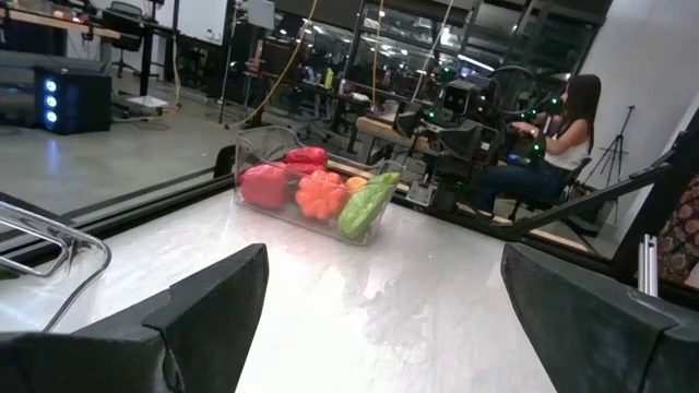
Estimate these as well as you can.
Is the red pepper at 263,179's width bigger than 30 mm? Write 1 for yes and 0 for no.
1

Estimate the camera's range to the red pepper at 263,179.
0.540 m

